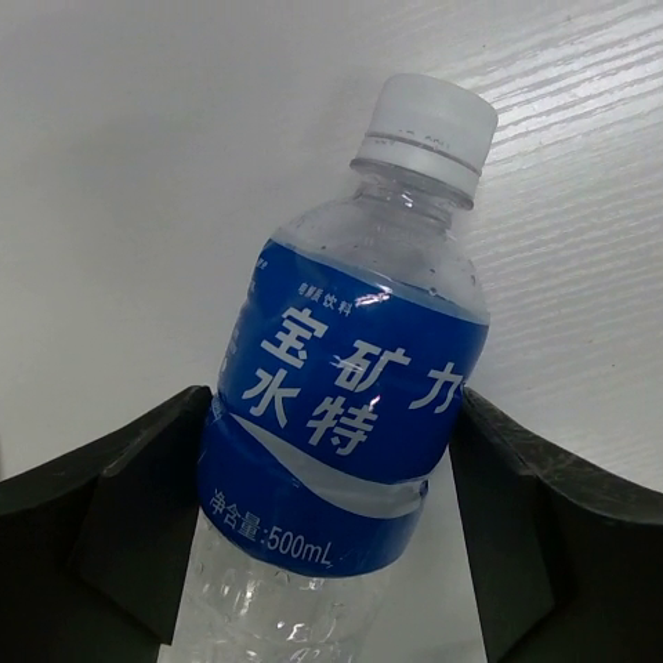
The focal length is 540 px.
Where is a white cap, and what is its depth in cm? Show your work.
Pixel: (431, 127)
Edges: (374, 111), (488, 150)
Span in pixels = √((488 - 374)² + (150 - 111)²) = 120 px
Physical span ≈ 2.8 cm
Depth = focal length · physical span / span in pixels = 540 · 2.8 / 120 = 12.6 cm
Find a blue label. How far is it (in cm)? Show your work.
Pixel: (336, 408)
Edges: (279, 566), (379, 278)
Span in pixels = √((379 - 279)² + (566 - 278)²) = 305 px
Physical span ≈ 6.4 cm
Depth = focal length · physical span / span in pixels = 540 · 6.4 / 305 = 11.3 cm
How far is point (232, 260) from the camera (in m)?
0.178
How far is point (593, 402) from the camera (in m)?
0.166
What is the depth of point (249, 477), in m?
0.113
